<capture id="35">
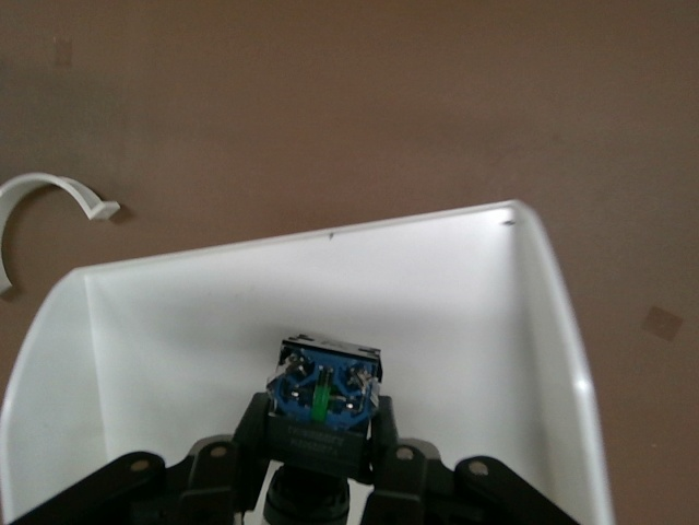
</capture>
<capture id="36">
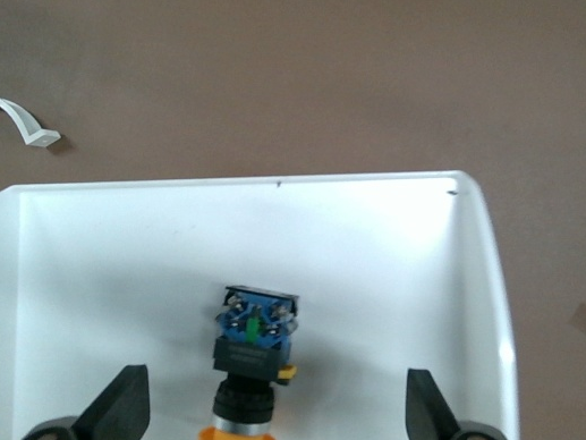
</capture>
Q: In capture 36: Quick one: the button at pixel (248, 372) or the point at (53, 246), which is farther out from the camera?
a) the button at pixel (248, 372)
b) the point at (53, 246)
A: b
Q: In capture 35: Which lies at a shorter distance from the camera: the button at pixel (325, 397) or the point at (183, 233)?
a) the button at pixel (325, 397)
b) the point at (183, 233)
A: a
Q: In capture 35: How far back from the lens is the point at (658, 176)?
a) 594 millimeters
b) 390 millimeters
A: b
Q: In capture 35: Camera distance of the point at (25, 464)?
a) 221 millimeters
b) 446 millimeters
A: a
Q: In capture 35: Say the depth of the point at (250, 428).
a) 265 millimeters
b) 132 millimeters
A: b
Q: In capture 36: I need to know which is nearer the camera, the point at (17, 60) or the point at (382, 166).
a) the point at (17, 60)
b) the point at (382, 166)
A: b
